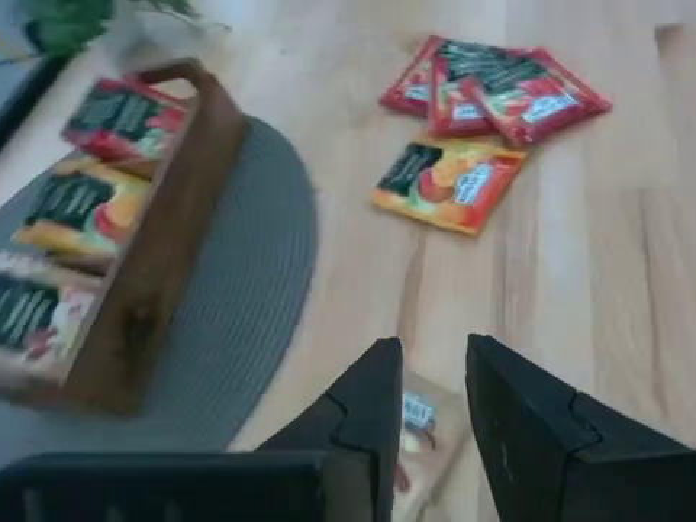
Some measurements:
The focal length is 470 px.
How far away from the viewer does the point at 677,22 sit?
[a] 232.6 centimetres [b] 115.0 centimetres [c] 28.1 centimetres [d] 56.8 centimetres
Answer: c
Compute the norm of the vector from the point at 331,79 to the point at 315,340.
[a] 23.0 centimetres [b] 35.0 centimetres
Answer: a
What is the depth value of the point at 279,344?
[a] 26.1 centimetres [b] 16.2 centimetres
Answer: a
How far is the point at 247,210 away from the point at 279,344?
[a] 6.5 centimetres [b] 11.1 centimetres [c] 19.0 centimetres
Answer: b
